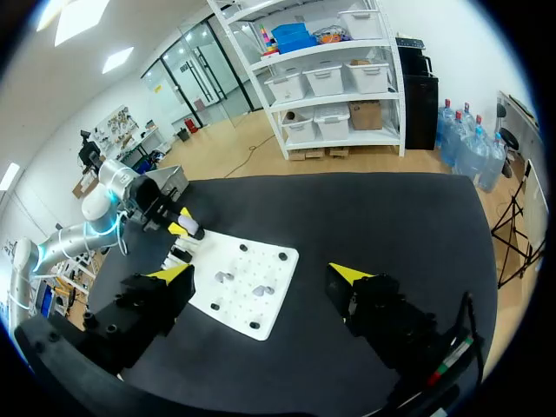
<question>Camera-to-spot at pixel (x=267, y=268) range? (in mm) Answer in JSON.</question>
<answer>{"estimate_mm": 291}</answer>
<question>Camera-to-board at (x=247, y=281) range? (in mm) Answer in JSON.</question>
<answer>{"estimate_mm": 286}</answer>
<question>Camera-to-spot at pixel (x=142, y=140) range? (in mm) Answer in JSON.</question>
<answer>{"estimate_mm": 3384}</answer>
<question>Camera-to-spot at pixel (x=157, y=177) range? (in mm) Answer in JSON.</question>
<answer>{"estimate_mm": 708}</answer>
